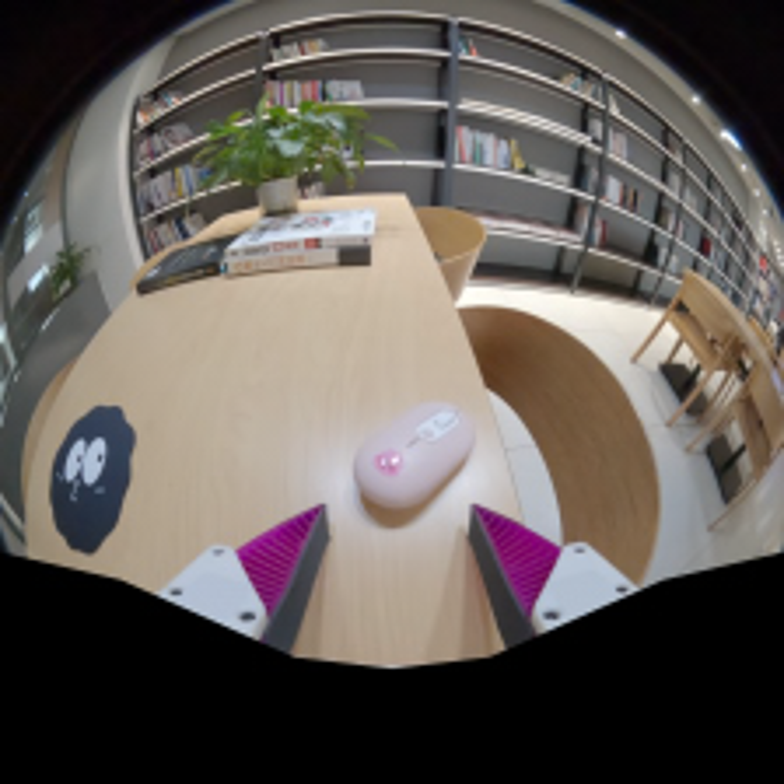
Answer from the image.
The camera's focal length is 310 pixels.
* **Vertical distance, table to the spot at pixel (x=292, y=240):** 5.0 centimetres
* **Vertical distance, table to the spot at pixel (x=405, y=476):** 3.2 centimetres
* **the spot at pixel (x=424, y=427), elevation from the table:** 3.3 centimetres
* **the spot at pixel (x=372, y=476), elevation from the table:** 3.2 centimetres
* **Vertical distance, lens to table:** 21.1 centimetres
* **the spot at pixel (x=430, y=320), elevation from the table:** 0.0 centimetres
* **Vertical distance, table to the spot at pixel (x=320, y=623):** 0.0 centimetres
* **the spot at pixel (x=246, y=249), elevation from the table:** 4.6 centimetres
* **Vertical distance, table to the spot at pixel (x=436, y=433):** 3.2 centimetres
